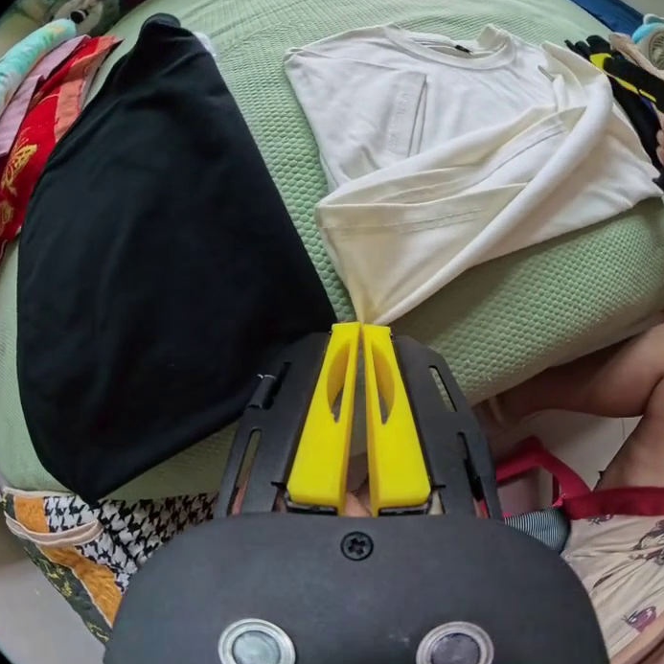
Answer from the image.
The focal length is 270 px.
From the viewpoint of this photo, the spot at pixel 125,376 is 6.4 in away.
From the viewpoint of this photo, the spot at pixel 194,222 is 6.5 in away.
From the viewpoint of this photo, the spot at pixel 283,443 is 2.9 in away.
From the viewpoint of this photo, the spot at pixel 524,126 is 7.5 in away.
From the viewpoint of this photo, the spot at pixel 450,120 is 7.9 in away.
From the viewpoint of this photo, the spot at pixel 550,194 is 7.2 in away.
